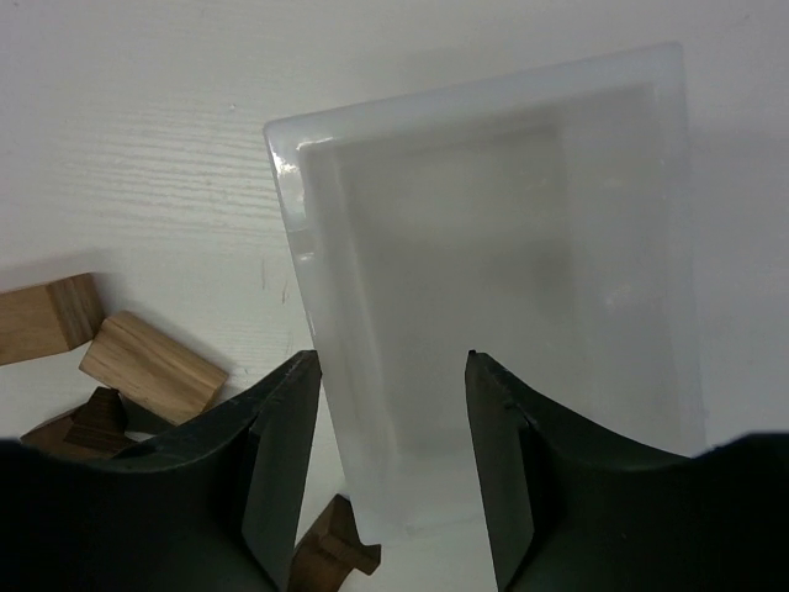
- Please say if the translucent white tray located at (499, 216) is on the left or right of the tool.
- right
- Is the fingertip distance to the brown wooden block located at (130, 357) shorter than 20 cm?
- yes
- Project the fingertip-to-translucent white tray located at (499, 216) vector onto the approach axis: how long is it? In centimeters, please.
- 8.8 cm
